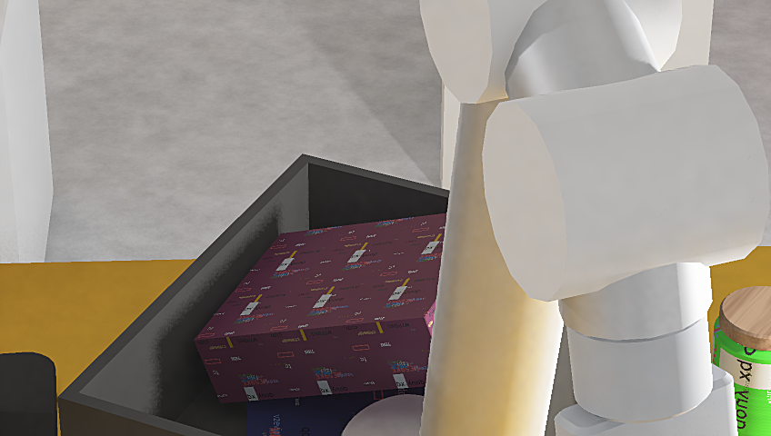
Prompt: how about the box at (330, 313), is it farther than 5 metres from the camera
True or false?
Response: False

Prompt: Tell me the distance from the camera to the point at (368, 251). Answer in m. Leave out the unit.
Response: 1.98

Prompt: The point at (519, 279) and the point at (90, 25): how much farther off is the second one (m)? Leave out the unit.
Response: 3.02

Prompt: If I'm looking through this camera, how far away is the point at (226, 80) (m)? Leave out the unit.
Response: 4.08

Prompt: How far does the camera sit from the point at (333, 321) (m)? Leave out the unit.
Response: 1.89

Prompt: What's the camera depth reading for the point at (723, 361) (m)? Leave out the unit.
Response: 1.92

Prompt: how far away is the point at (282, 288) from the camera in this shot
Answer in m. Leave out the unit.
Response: 1.97

